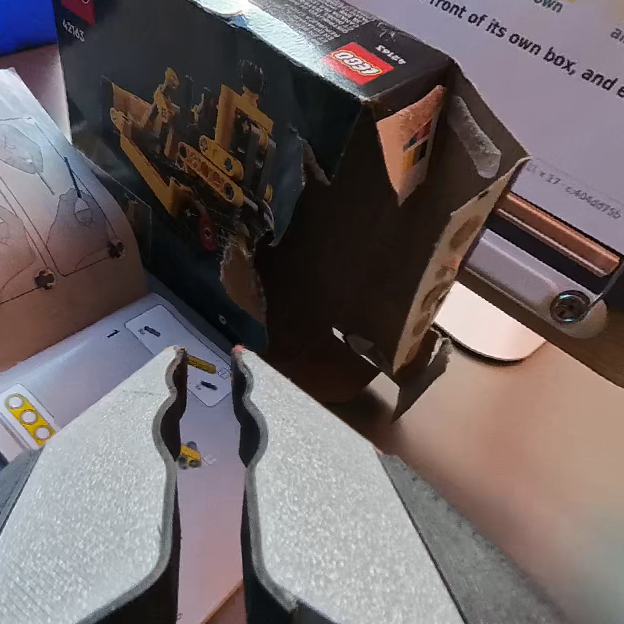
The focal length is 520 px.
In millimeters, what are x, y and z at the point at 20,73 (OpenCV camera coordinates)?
(-198, -157, 348)

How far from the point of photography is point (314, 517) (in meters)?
0.079

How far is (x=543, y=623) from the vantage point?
2.67 inches

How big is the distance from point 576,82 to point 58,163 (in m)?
0.198

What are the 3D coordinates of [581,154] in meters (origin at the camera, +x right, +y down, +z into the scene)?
(0.092, -0.052, 0.222)

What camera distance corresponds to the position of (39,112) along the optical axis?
226 millimetres

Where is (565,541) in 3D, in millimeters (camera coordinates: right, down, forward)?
(100, 96, 222)

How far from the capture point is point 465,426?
25.1cm

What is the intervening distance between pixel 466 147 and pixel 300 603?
0.468 feet

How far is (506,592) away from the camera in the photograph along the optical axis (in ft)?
0.235

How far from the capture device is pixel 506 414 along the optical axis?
0.869ft

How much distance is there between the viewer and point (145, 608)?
61 mm

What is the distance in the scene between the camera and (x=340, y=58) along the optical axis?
0.157 m

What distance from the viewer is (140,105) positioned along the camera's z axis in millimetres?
202
